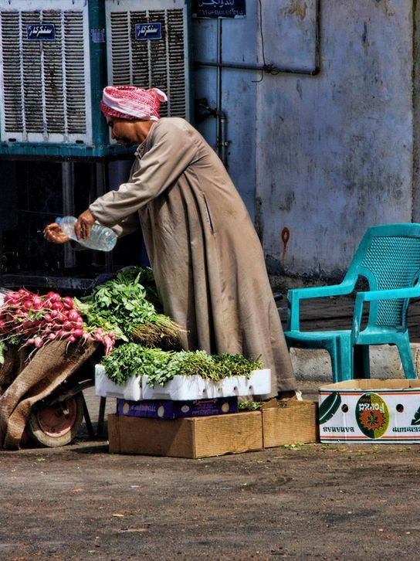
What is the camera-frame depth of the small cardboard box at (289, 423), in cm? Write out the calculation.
Opposite edges: (261, 423), (317, 423)
Actual span parallel to the image plane ≈ 28.0 cm
Apparent span = 317 - 261 = 56 px
Focal length ≈ 3100 px
Depth = focal length × actual span / apparent span = 3100 × 28.0 / 56 = 1550.0 cm
